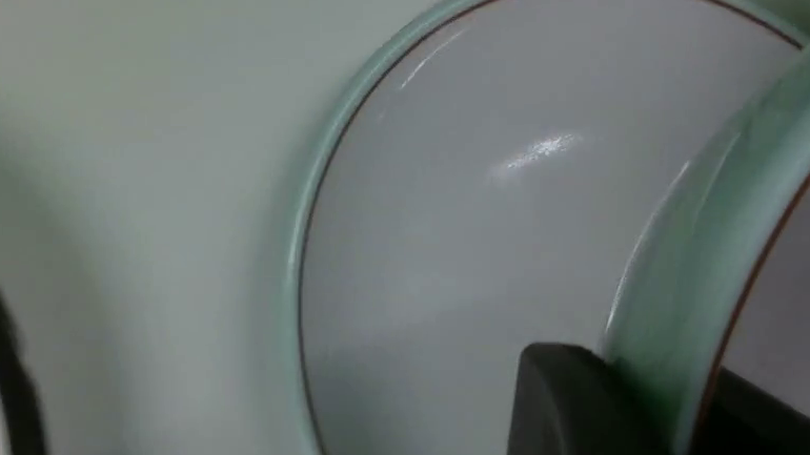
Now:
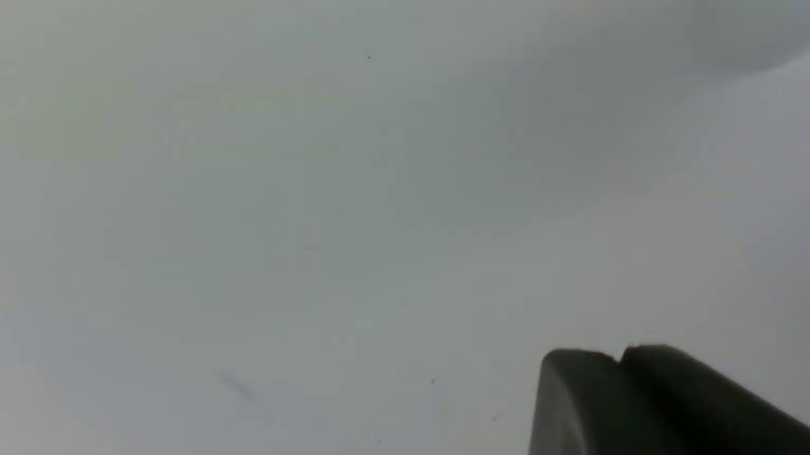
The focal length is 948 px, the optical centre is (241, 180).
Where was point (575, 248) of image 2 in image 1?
out of view
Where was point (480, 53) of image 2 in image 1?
out of view
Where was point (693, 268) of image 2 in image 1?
out of view
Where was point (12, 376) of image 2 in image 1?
out of view
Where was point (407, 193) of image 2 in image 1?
out of view
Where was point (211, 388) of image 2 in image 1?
out of view
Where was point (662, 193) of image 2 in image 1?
out of view
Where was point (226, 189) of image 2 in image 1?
out of view
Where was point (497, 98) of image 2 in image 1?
out of view
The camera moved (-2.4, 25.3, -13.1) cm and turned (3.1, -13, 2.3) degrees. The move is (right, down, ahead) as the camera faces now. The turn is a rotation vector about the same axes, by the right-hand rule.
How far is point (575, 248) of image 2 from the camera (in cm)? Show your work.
Same point in image 1: out of view, so can't triangulate
Estimated depth ≈ 27.9 cm
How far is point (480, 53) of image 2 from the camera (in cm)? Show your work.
Same point in image 1: out of view, so can't triangulate
Estimated depth ≈ 29.9 cm
